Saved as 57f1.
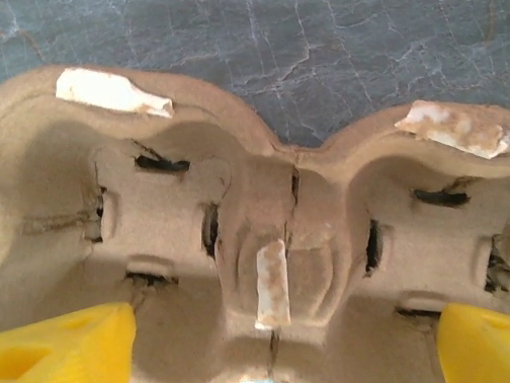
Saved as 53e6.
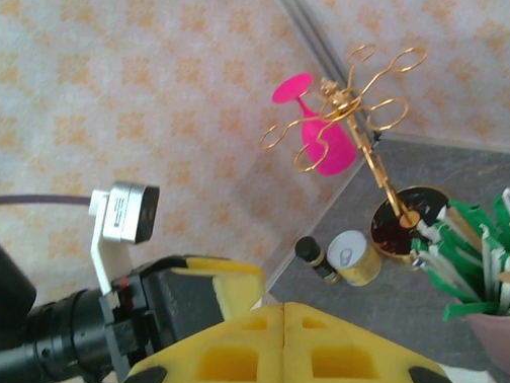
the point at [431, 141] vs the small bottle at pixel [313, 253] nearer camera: small bottle at pixel [313, 253]
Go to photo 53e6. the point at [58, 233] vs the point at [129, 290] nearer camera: point at [129, 290]
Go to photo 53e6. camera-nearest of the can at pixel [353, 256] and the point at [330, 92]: point at [330, 92]
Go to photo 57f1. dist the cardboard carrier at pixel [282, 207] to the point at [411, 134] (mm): 42
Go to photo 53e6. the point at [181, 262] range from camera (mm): 321
